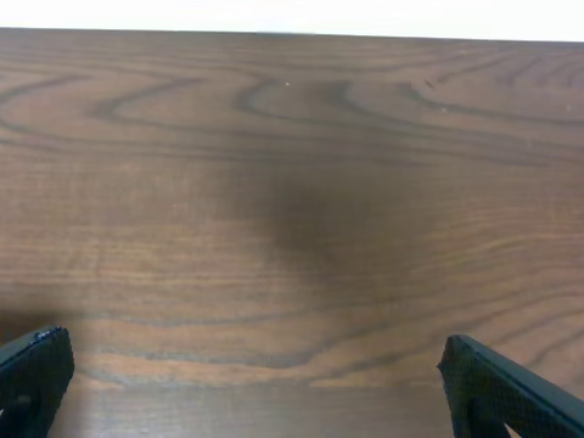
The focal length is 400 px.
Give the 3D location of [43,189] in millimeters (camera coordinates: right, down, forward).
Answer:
(-220, -26, 327)

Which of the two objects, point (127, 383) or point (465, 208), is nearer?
point (127, 383)

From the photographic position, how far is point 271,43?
1.364 feet

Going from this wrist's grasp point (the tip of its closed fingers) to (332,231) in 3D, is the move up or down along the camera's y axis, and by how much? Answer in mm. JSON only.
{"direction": "up", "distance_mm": 23}

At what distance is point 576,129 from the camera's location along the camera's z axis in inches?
16.60

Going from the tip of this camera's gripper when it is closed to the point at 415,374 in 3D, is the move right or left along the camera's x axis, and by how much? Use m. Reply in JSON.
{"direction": "right", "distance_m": 0.104}

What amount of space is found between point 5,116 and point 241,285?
0.277m

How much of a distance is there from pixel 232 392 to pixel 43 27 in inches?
15.98

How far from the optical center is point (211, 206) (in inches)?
13.45

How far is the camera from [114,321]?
29.7 centimetres

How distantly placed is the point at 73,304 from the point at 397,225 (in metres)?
0.279

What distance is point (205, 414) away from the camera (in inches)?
11.14

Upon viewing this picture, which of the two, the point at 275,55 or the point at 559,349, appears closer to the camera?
the point at 559,349

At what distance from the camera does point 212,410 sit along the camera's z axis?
28.5cm

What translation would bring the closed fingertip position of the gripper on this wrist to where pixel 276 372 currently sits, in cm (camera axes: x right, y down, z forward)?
(-0.2, 8.2, 20.6)

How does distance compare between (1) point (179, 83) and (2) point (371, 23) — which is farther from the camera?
(2) point (371, 23)

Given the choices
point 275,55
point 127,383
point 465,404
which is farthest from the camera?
point 275,55

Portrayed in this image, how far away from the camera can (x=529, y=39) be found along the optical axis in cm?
45.7

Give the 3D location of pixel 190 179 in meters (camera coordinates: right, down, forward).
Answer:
(-0.092, -0.036, 0.348)

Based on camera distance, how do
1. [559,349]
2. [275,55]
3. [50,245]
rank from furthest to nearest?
[275,55], [559,349], [50,245]

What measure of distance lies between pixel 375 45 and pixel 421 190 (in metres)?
0.172

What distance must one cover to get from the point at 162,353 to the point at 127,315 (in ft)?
0.135

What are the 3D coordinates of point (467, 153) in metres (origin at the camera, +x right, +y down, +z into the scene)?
(0.167, -0.062, 0.395)

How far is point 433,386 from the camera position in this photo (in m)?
0.312

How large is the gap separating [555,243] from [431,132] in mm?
147

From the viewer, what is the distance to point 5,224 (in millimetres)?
312

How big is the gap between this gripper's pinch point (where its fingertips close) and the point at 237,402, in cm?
22.1
